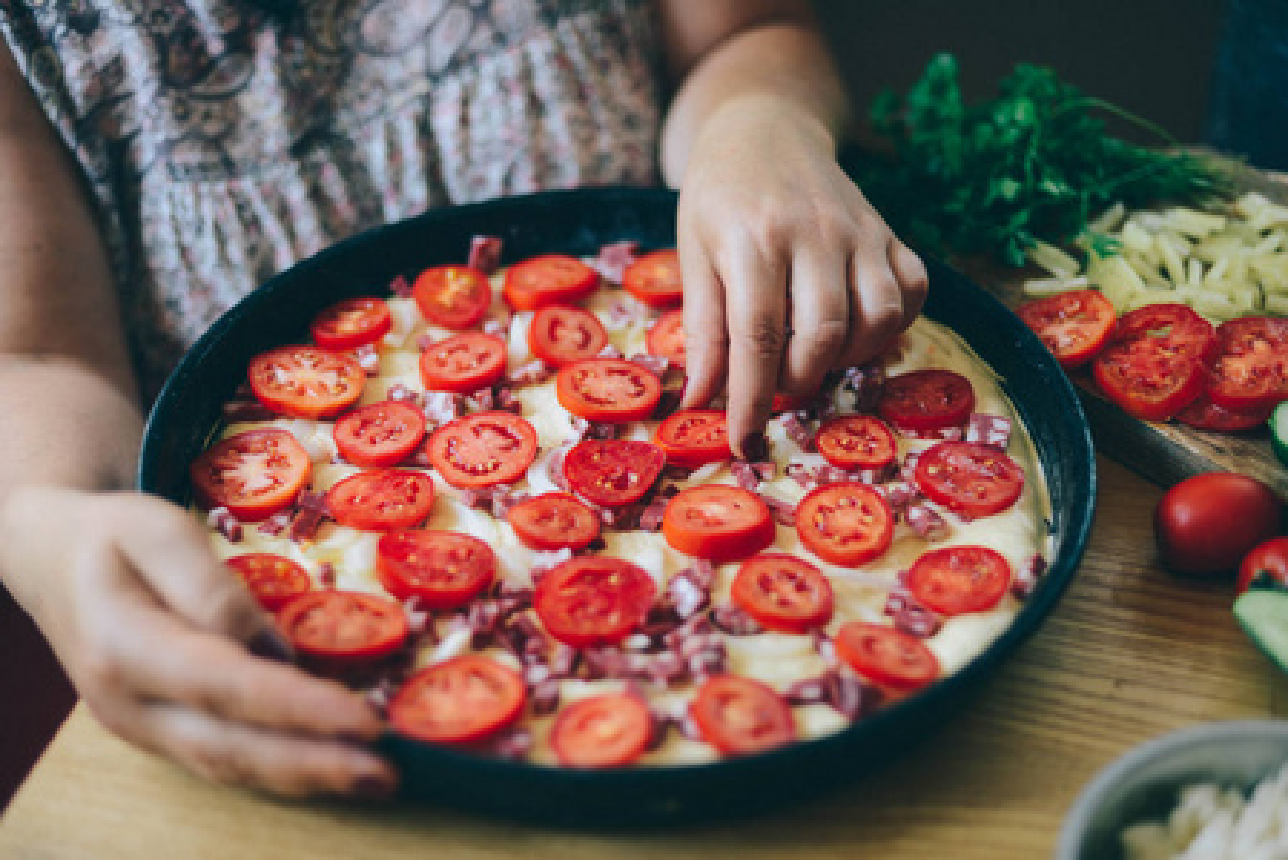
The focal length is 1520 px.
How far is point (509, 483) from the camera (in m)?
0.545
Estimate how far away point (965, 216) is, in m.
0.656
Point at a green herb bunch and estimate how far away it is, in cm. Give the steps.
Location: (1014, 164)
Edge pixels: (862, 161), (1226, 173)
Span in pixels = √((1226 − 862)² + (173 − 161)²) = 364 px
Real span ≈ 16.2 cm
Distance = focal length × real span / span in pixels = 1520 × 16.2 / 364 = 67.6 cm
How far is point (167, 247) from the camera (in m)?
0.628
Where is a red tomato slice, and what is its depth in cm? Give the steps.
Location: (457, 700)
Edge pixels: (391, 715), (523, 686)
Span in pixels = √((523 − 391)² + (715 − 686)²) = 135 px
Real span ≈ 4.1 cm
Distance = focal length × real span / span in pixels = 1520 × 4.1 / 135 = 46.2 cm
